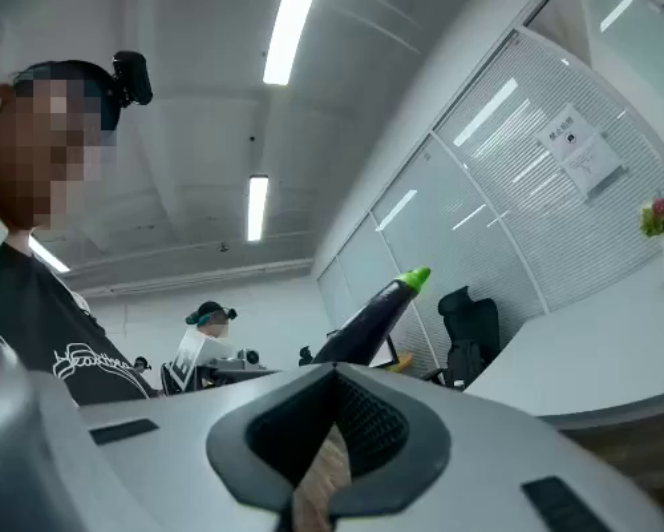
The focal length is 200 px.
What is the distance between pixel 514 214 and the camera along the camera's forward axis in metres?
1.05

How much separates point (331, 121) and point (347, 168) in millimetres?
733

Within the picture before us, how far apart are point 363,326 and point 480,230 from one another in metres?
1.62

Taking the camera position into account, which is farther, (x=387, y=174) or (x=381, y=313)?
(x=387, y=174)

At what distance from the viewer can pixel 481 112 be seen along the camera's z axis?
1.07 metres

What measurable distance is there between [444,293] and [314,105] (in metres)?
2.79

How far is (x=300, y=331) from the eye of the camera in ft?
12.59

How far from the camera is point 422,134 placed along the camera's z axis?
1.56 m

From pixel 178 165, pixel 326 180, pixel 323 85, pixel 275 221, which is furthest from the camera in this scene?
pixel 275 221

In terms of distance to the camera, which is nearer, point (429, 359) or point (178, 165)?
point (429, 359)

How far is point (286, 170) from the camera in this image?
3.11 metres

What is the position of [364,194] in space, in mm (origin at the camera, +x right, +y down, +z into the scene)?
(415, -921, 2494)

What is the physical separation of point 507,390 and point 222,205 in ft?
13.56

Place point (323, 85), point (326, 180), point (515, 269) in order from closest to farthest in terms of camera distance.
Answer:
point (515, 269)
point (323, 85)
point (326, 180)

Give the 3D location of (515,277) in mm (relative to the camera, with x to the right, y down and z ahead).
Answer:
(1270, 75, 1085)

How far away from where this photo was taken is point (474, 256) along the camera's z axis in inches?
53.73

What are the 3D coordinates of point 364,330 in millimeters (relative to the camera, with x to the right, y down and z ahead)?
(24, 48, 145)

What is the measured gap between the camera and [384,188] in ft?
7.01

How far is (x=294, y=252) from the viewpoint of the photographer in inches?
185.79

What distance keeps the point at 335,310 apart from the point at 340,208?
188.3 cm

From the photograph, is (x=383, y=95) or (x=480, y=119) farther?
(x=383, y=95)

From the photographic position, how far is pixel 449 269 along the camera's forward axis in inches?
62.64

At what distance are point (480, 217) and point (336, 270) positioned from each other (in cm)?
248.3
